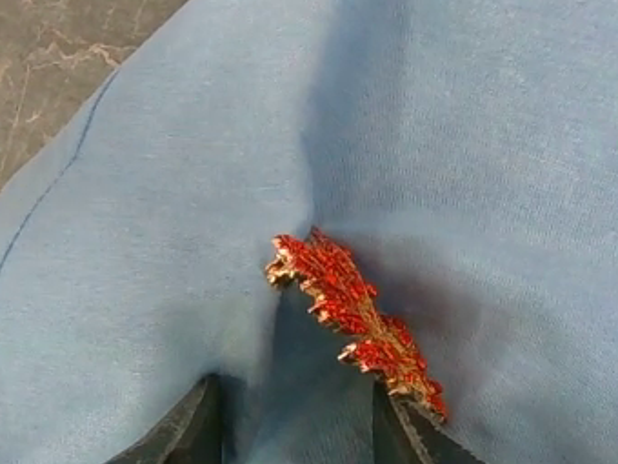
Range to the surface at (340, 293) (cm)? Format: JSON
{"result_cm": 13.7}

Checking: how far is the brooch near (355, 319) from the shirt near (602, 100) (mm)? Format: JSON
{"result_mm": 64}

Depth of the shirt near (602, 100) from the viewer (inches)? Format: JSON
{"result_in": 5.5}

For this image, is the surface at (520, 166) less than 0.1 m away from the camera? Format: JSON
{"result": false}

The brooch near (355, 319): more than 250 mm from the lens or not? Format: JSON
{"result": false}

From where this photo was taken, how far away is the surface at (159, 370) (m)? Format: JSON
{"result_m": 0.152}

